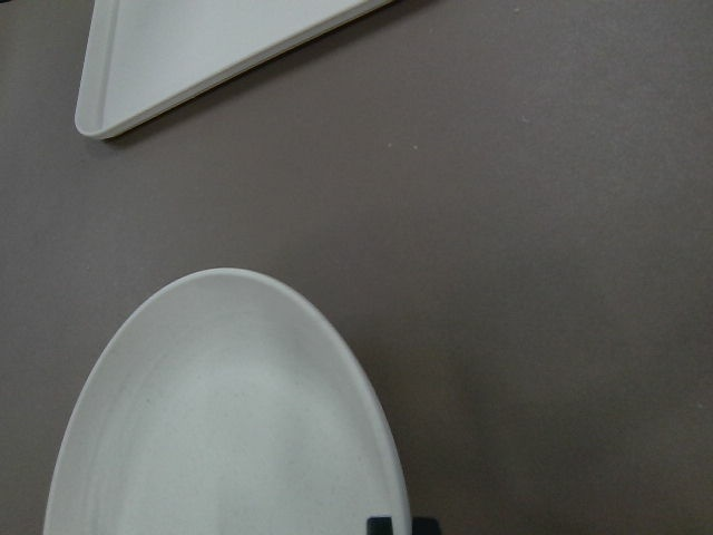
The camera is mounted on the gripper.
### what is distance of the point at (409, 213) to the camera
Answer in a sentence.
Looking through the camera, the point at (409, 213) is about 0.245 m away.

### From this vantage point, how far off is the point at (264, 75)? Answer in a sentence.
Relative to the camera, the point at (264, 75) sits at a depth of 0.328 m.

### Say the depth of the point at (316, 459). Answer in a sentence.
From the lens, the point at (316, 459) is about 0.207 m away.

### Find the depth of the point at (335, 449). Answer in a sentence.
The estimated depth of the point at (335, 449) from the camera is 0.204 m.

### Quick one: depth of the point at (442, 437)? Answer in a sentence.
Looking through the camera, the point at (442, 437) is about 0.200 m away.

### Which has the larger depth value, the point at (618, 370) or the point at (188, 499)? Answer in a sentence.
Between the point at (618, 370) and the point at (188, 499), the object deeper in the scene is the point at (188, 499).

